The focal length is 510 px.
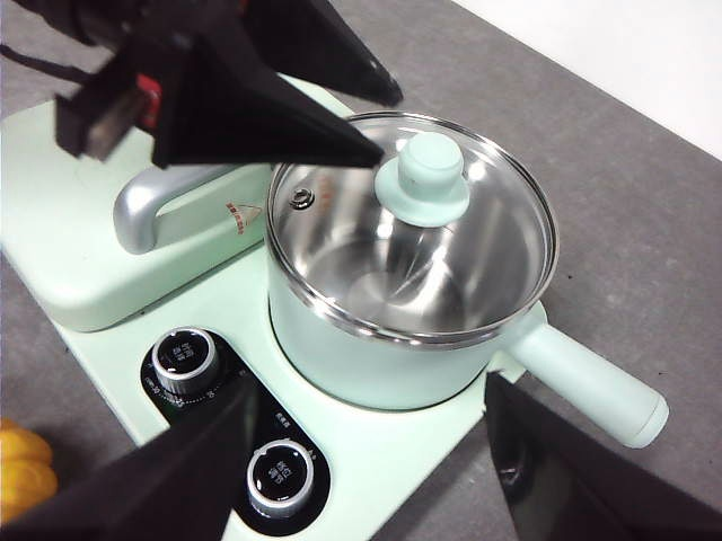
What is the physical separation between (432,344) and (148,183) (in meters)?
0.18

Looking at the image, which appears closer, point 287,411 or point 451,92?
point 287,411

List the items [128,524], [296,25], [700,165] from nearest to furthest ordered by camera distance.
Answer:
[128,524] → [296,25] → [700,165]

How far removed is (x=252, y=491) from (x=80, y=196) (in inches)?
8.25

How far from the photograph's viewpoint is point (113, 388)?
0.28 metres

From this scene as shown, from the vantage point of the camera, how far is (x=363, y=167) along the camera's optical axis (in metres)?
0.20

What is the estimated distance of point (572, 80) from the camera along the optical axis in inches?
25.69

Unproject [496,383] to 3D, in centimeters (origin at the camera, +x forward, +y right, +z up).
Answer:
(11.4, 2.9, -2.6)

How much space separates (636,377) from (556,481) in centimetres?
37.0

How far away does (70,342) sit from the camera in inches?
11.80

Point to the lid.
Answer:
(451, 265)

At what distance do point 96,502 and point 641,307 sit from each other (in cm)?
46.4

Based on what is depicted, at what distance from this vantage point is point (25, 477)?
0.27 meters

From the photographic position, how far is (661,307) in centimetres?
44.9

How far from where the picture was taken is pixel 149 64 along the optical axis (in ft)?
0.52

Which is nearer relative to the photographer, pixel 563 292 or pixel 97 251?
pixel 97 251

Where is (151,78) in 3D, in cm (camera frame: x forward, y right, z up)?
(16.0, -6.8, 6.0)

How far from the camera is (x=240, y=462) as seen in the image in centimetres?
10.9
